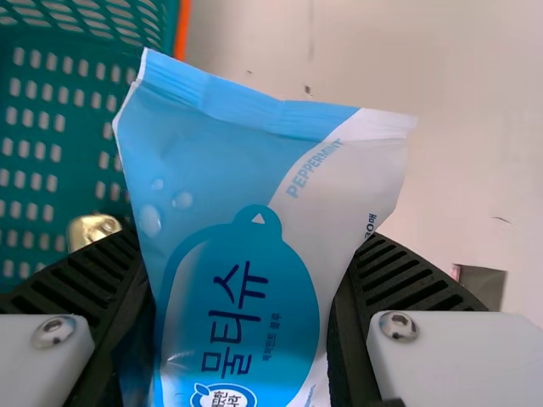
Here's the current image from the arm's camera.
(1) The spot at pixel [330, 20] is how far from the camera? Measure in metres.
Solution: About 0.317 m.
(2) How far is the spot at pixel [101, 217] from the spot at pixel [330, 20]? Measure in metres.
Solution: About 0.319 m.
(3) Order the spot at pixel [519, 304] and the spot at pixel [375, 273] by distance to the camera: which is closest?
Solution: It looks like the spot at pixel [375, 273] is nearer.
